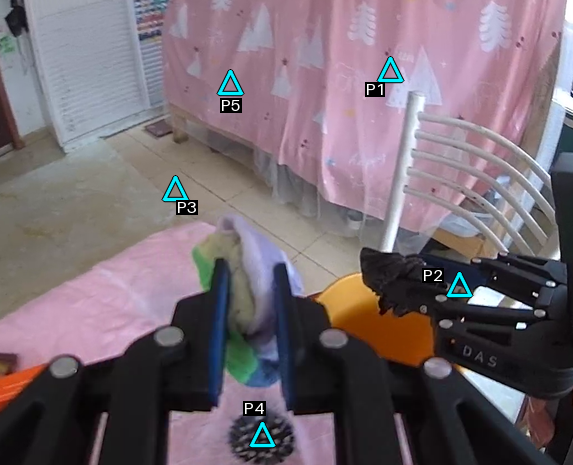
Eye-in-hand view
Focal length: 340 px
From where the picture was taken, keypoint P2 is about 0.23 meters away.
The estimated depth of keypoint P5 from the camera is 1.55 meters.
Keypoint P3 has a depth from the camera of 1.76 meters.
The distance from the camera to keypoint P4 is 0.22 meters.
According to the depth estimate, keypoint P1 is 1.07 meters from the camera.
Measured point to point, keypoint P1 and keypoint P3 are 1.24 meters apart.
